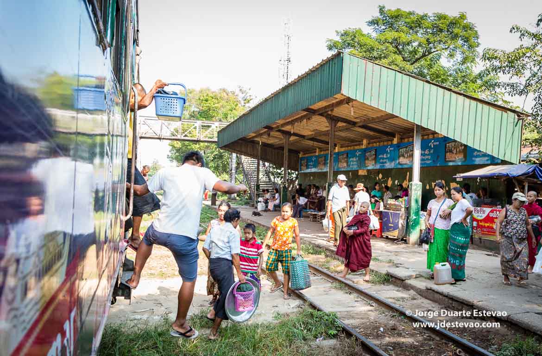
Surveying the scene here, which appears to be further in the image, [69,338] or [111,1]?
[111,1]

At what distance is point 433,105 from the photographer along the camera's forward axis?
34.9 feet

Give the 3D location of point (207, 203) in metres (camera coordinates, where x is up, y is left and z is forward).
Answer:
(-1.77, 4.43, 28.81)

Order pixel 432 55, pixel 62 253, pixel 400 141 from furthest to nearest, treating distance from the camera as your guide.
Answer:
pixel 432 55, pixel 400 141, pixel 62 253

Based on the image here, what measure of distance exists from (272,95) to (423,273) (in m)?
9.02

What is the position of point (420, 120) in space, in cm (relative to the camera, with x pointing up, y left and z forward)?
(149, -387, 1061)

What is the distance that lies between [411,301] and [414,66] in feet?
72.7

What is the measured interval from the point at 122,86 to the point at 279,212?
18224mm

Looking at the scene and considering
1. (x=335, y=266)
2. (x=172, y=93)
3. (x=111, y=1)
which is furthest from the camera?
(x=335, y=266)

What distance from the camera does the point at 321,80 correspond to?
1102 centimetres

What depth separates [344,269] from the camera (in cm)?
794

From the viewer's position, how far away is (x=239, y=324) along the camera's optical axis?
5.07 m

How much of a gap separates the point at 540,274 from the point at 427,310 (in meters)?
3.55

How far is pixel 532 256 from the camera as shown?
8.26m

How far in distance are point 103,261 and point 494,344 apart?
4.68 meters

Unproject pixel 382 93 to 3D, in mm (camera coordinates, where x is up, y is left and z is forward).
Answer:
(2112, -2798, 10320)

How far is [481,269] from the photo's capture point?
326 inches

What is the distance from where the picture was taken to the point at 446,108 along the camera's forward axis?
1070 cm

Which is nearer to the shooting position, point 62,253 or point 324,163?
point 62,253

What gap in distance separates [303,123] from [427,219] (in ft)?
30.2

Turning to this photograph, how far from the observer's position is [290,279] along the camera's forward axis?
21.4 ft

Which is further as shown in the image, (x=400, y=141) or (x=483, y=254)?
(x=400, y=141)

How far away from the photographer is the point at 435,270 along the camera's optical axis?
22.9 feet
